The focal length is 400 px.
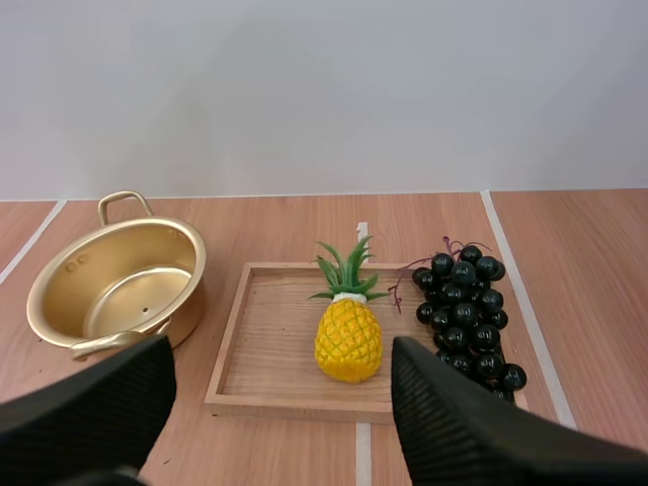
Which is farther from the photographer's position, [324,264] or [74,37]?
[74,37]

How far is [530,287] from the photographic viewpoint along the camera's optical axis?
0.413 meters

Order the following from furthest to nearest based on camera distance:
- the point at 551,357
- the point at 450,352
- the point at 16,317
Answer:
1. the point at 16,317
2. the point at 551,357
3. the point at 450,352

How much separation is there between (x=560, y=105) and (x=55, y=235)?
0.656 meters

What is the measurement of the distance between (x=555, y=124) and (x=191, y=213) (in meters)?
0.472

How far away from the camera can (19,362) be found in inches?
15.56

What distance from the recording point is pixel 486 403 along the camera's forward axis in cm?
7.4

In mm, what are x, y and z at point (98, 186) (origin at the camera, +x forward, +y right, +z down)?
(563, -329, -86)

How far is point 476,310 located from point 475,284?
0.042 m

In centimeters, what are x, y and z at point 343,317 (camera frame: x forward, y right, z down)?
(32.7, 1.4, 5.9)

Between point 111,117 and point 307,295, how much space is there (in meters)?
0.328

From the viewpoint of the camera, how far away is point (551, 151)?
1.571ft

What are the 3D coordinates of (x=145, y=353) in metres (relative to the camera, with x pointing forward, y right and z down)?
(0.099, -0.046, 0.027)

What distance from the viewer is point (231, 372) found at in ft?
1.189

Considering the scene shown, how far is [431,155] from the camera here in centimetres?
49.4

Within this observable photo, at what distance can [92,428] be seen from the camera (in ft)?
0.254

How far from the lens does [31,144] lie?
0.515m

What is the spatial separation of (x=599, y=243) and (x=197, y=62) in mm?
495

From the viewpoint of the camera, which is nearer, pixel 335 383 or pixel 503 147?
pixel 335 383

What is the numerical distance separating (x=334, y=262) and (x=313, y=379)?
0.483 feet

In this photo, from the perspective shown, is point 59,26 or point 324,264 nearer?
point 324,264

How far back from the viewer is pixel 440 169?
1.667 ft

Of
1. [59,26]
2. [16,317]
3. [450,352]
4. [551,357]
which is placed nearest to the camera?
[450,352]
